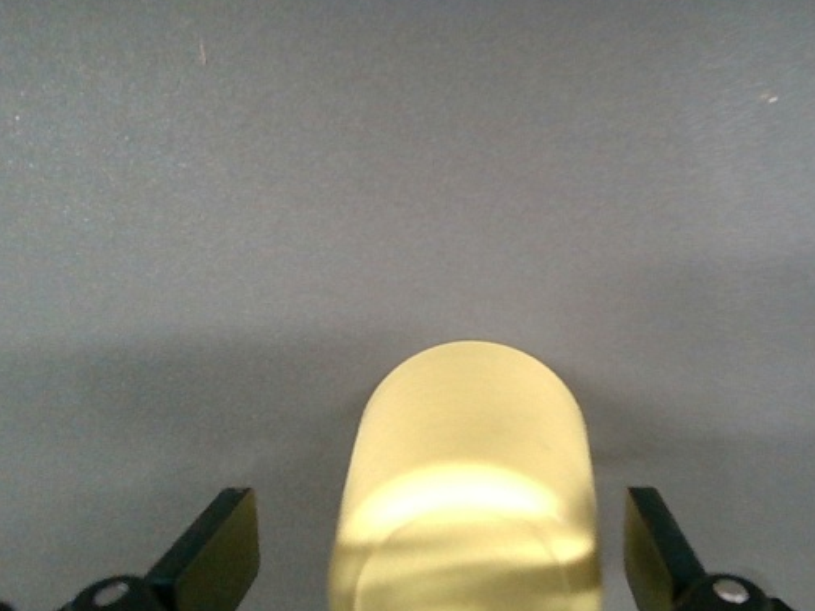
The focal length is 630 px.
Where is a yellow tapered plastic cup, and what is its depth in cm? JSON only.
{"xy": [462, 574], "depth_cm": 12.3}
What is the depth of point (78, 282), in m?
0.198
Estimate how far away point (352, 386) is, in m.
0.203
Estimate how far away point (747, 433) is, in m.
0.207
